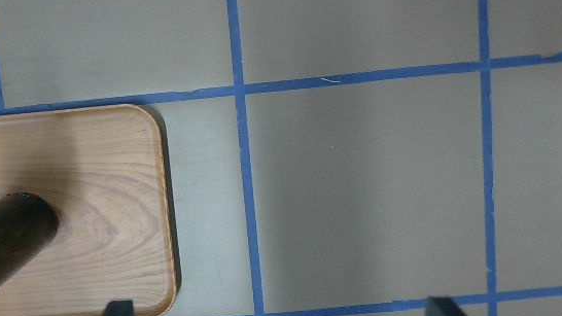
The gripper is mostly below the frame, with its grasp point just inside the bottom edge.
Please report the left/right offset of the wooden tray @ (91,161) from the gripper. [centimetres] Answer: 16.7 centimetres left
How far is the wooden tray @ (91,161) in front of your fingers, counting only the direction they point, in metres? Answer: Approx. 0.328 metres
